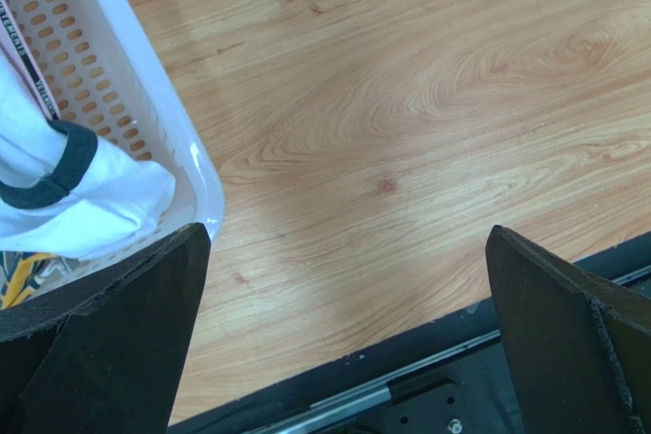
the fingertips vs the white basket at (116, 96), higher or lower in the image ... Lower.
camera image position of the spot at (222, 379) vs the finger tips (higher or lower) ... Lower.
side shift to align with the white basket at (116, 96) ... Left 16 centimeters.
